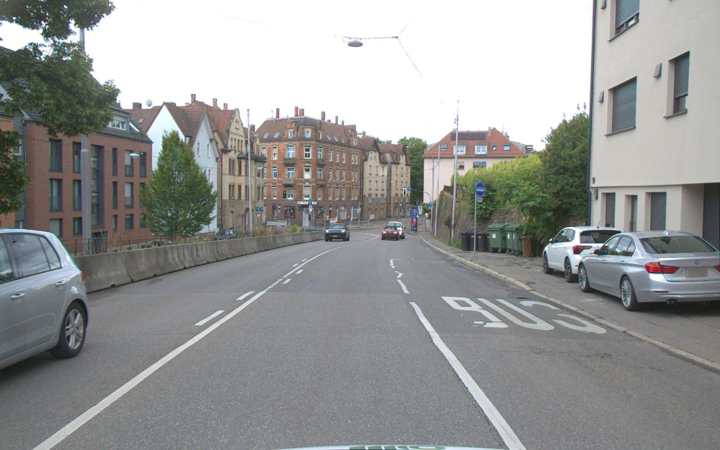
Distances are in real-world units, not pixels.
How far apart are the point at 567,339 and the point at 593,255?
5.97 m

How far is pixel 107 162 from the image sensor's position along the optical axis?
50.9 meters

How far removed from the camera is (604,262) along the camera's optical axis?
1302cm

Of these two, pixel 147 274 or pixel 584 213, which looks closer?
pixel 147 274

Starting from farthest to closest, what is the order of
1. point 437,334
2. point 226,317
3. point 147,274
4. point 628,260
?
1. point 147,274
2. point 628,260
3. point 226,317
4. point 437,334

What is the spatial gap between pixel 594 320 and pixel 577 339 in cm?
229

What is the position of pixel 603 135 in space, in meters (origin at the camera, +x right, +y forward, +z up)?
(7.84, 19.97, 2.69)

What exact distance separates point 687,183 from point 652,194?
2111 mm

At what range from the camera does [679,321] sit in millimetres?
9792

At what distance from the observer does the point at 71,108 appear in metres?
15.1

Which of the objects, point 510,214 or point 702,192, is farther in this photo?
point 510,214

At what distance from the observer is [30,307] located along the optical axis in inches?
231

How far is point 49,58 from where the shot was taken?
1449 centimetres

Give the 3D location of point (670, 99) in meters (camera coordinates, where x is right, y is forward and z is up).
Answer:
(7.71, 15.34, 2.95)

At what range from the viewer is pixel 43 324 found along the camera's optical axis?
615 centimetres

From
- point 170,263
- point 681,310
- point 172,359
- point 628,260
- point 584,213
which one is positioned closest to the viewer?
point 172,359

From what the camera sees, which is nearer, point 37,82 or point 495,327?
point 495,327

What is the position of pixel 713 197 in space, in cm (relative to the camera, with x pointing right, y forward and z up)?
(818, 1425, 53)

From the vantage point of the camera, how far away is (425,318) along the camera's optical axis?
9.73 m

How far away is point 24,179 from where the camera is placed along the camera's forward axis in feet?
50.4

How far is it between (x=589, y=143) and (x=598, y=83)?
2.16 meters

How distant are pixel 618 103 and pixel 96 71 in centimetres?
1594

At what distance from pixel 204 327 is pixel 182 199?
27793mm
